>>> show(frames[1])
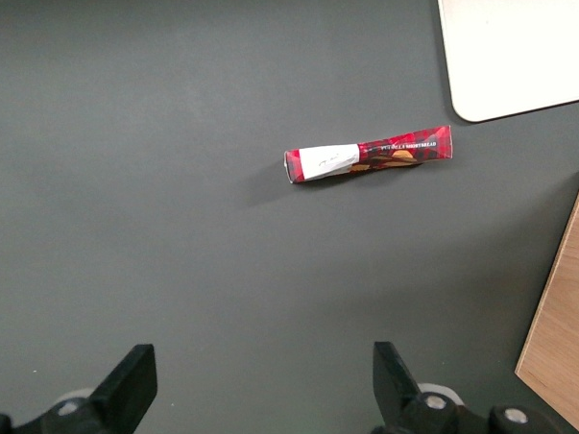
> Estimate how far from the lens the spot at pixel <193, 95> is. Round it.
57 centimetres
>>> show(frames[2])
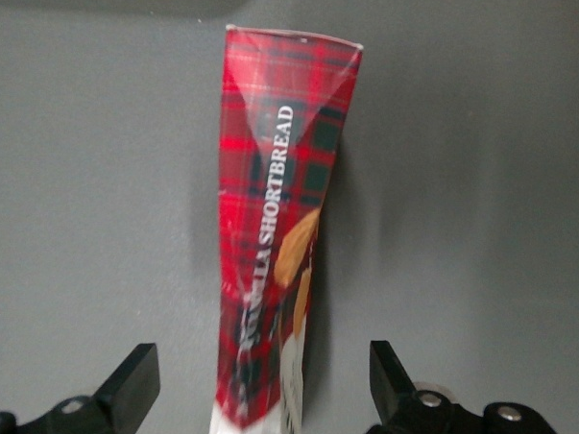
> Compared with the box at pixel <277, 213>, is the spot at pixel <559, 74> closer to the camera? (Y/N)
N
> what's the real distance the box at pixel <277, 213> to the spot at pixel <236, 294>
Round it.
3 centimetres
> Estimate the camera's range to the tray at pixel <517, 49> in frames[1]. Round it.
55 centimetres
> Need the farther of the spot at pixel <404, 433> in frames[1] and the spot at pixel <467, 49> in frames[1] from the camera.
The spot at pixel <467, 49> in frames[1]
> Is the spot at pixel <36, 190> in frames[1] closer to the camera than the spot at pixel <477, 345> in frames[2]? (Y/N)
N
